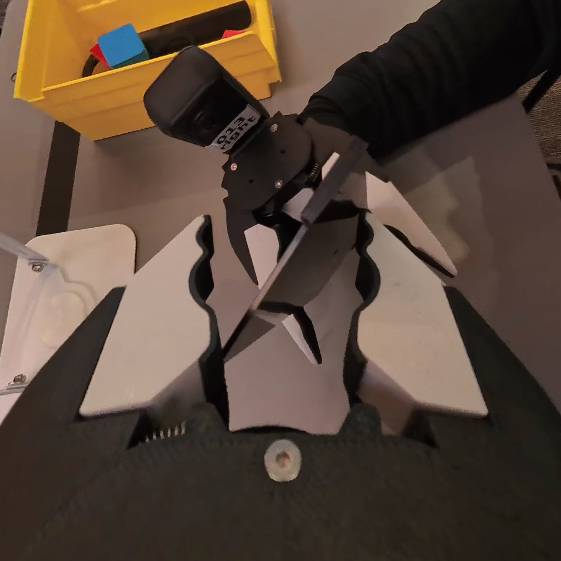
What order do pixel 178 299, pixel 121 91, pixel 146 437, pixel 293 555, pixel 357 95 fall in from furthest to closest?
1. pixel 121 91
2. pixel 357 95
3. pixel 178 299
4. pixel 146 437
5. pixel 293 555

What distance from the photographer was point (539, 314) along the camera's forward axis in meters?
0.285

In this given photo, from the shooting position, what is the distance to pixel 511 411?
0.203ft

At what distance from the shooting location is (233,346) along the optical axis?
13.4 cm

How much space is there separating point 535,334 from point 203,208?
36.6cm

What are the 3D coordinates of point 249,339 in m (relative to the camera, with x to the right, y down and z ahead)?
(-0.015, 0.026, 0.149)

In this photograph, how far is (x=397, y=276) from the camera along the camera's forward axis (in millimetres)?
94

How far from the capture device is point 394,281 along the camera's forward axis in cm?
9.2

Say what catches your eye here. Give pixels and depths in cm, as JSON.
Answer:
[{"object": "yellow bin", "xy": [78, 102], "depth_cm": 34.2}, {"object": "flat black slab", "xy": [331, 182], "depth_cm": 9.9}, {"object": "blue cube", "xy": [121, 43], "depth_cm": 35.8}]

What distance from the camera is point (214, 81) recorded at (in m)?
0.139

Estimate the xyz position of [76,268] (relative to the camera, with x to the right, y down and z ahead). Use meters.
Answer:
(-0.253, -0.018, 0.386)

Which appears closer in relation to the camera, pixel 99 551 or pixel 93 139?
pixel 99 551

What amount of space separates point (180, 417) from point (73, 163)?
0.486 metres

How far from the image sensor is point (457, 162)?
0.321 meters

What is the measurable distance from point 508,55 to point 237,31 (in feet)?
1.095

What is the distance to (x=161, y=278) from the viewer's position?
94 millimetres

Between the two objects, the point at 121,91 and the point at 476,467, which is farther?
the point at 121,91

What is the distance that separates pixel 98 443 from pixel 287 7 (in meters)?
0.547
